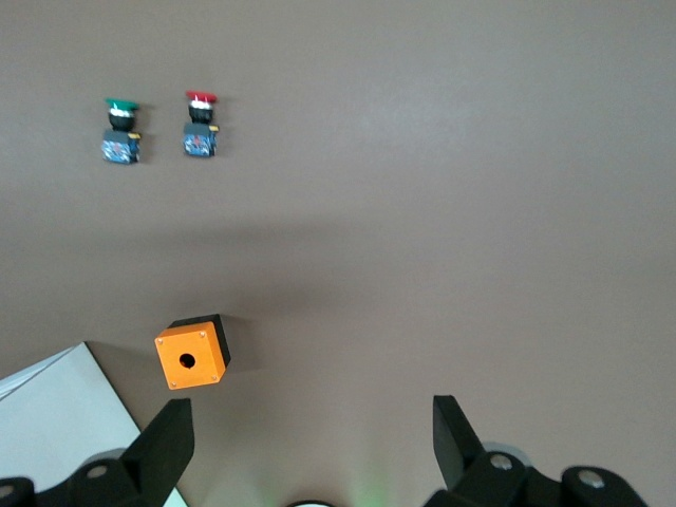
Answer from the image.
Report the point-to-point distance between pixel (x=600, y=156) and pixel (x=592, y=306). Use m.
roughly 0.214 m

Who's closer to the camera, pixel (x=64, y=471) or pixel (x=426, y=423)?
pixel (x=64, y=471)

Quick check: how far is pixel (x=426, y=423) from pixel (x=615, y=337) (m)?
roughly 0.310 m

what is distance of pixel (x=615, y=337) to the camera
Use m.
roughly 0.602 m

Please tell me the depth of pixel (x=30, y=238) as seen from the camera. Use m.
roughly 0.574 m

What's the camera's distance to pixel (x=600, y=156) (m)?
roughly 0.545 m

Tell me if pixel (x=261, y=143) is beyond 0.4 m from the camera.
yes

